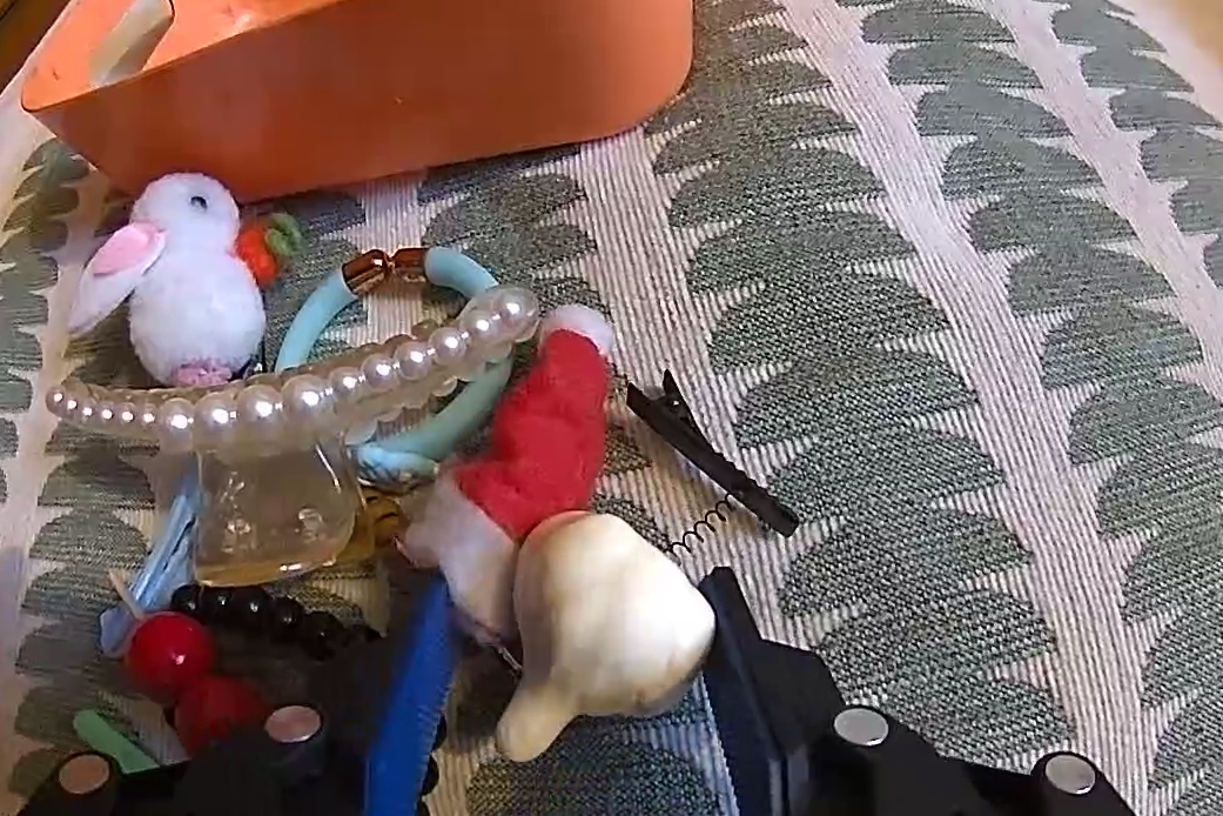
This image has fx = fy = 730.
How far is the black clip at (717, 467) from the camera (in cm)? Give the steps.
True size ~ 3.7 cm
Opposite edges: (647, 388), (775, 532)
Apparent size = sqrt((775 - 647)**2 + (532 - 388)**2) = 193 px
Distance from the camera = focal length * true size / apparent size = 730 * 3.7 / 193 = 14.0 cm
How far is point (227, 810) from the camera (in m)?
0.058
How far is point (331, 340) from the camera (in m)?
0.177
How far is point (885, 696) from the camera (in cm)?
11.0
